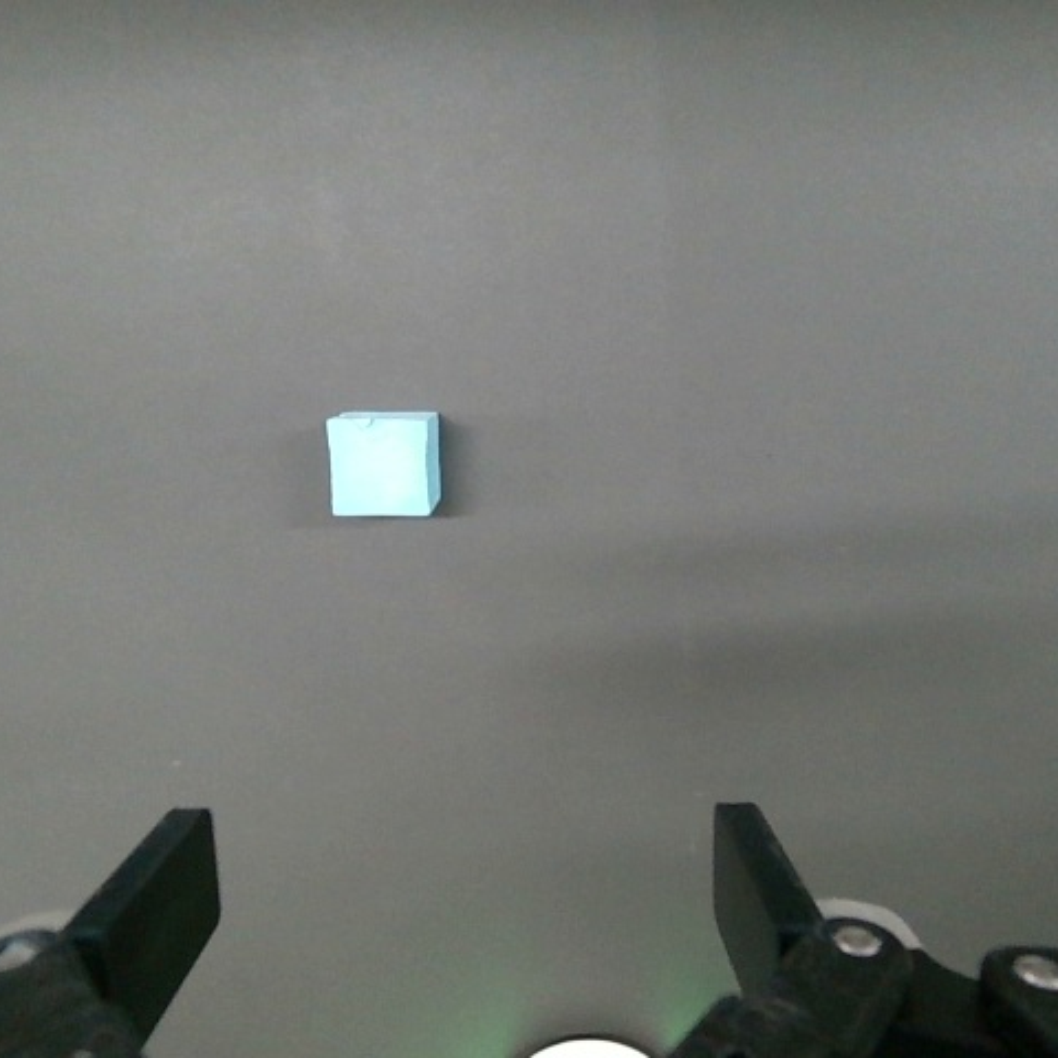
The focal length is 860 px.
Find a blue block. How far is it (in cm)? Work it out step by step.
Location: (386, 472)
Edges: (331, 465), (439, 465)
Apparent size = 439 − 331 = 108 px
True size ≈ 6.6 cm
Distance from the camera = focal length × true size ÷ apparent size = 860 × 6.6 ÷ 108 = 52.6 cm
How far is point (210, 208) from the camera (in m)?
0.541
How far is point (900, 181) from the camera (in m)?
0.529
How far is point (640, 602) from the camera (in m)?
0.597
